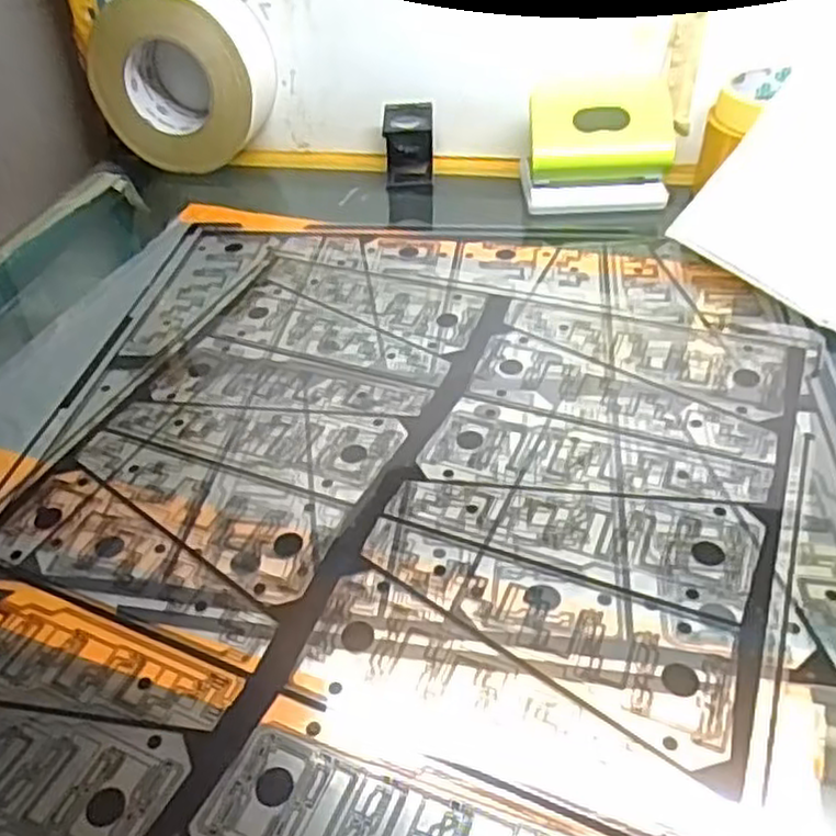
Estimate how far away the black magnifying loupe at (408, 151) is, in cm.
63.1
